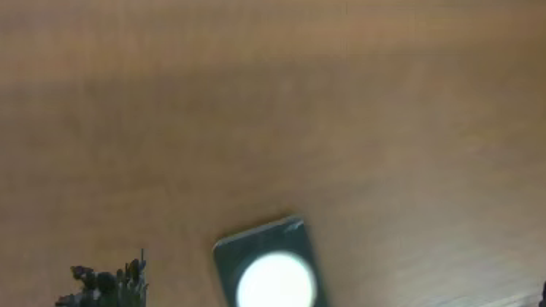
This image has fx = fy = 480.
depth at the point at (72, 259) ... 33 centimetres
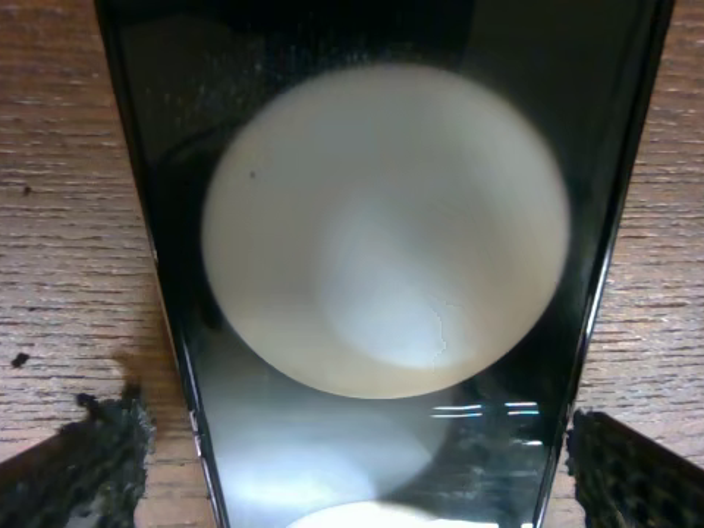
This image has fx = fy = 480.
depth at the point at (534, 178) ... 7 centimetres
